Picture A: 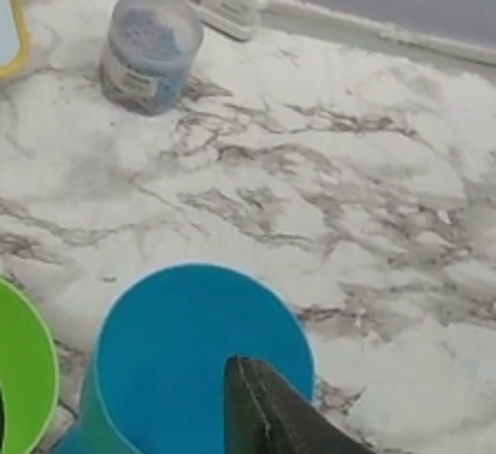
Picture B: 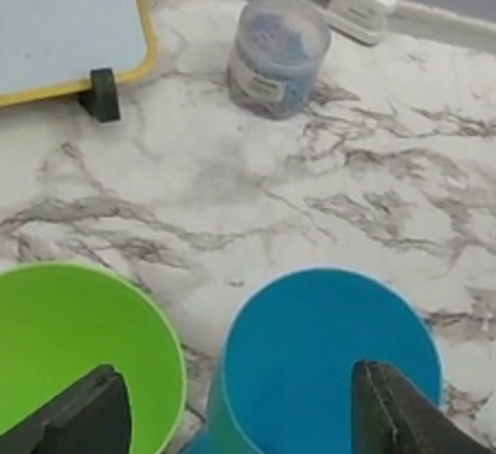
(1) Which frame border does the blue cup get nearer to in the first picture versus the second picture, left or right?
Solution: left
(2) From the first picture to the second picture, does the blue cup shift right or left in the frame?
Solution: right
